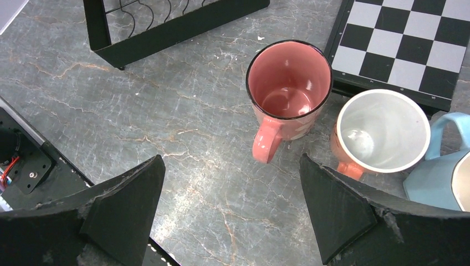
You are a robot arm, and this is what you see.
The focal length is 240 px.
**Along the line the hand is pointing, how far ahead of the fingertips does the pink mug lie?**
17.9 cm

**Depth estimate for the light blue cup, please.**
21.8 cm

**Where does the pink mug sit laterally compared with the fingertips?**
right by 7.6 cm

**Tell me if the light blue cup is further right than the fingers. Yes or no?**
yes

